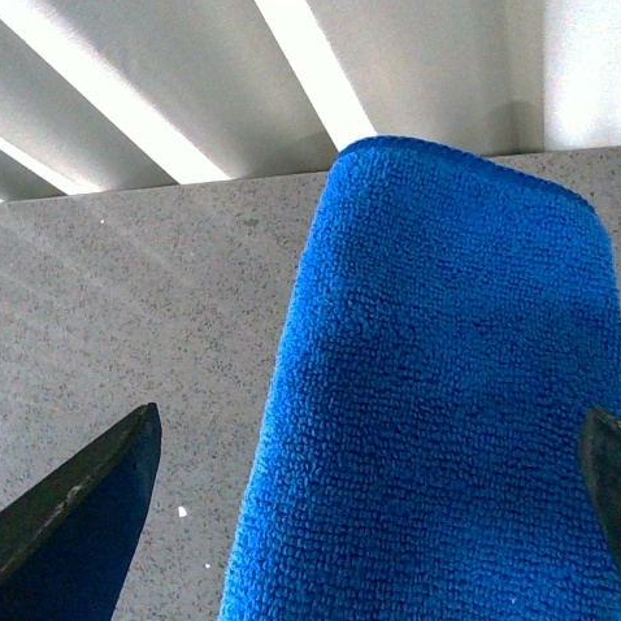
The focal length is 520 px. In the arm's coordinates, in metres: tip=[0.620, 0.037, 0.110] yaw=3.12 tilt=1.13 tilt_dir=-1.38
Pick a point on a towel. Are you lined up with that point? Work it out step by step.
Towel: pixel (451, 344)
Spot straight below the gripper: (393, 459)
Gap right in the image ≈ 0.016 m
Gap up in the image ≈ 0.028 m
Image right, in the arm's axes = (cos(yaw), sin(yaw)) = (cos(3.12), sin(3.12)) = (-1.000, 0.022)
Image up, in the arm's axes = (-sin(yaw), cos(yaw)) = (-0.022, -1.000)
Move = gap right × image right + gap up × image up = 0.016 × (-1.000, 0.022) + 0.028 × (-0.022, -1.000) = (-0.017, -0.028) m
New position = tip + move = (0.620, 0.037) + (-0.017, -0.028) = (0.603, 0.009) m
Length of the move = √((-0.017)² + (-0.028)²) = 0.033 m
Lined up (within 0.02 m)? 0.033 ≥ 0.02, so no
